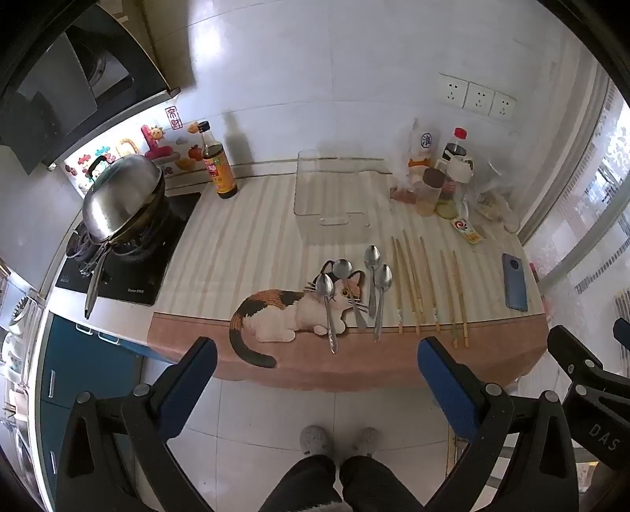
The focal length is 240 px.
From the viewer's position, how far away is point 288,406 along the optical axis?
100.8cm

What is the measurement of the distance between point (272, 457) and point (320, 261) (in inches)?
39.39

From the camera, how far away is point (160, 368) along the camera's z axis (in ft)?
3.673

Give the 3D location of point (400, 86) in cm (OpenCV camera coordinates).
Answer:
(20.2, -44.0, 43.3)

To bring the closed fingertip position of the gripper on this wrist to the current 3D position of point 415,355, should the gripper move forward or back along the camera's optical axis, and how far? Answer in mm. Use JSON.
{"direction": "forward", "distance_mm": 260}

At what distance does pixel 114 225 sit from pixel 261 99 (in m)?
0.479

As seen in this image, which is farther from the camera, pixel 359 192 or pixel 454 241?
pixel 359 192

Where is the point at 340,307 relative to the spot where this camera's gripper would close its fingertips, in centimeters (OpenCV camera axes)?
(4.5, 4.0, 32.3)

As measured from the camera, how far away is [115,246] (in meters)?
0.466

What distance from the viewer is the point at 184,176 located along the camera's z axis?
686mm

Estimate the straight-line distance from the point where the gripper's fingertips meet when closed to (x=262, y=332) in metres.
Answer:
0.332

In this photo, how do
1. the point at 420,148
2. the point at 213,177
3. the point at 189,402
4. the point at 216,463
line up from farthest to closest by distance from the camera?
the point at 216,463 → the point at 213,177 → the point at 420,148 → the point at 189,402

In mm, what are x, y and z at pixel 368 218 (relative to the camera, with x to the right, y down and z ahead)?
(125, -121, 569)

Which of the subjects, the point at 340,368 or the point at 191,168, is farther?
the point at 191,168

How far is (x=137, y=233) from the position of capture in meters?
0.484

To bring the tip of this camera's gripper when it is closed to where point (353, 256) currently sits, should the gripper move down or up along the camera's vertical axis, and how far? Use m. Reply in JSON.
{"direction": "up", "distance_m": 0.060}

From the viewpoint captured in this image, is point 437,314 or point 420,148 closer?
point 437,314

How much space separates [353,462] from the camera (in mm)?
686

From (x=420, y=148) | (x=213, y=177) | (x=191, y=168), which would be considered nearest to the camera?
(x=420, y=148)

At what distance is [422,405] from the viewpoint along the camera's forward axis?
37.97 inches

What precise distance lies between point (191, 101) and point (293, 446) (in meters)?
1.370

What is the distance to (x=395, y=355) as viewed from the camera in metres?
0.395

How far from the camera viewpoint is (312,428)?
0.914 metres

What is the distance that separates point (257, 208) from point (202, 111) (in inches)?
13.09

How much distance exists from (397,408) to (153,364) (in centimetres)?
138.6

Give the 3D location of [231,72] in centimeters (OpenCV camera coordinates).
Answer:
(-20.7, -47.6, 41.3)

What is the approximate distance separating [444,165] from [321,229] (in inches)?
13.37
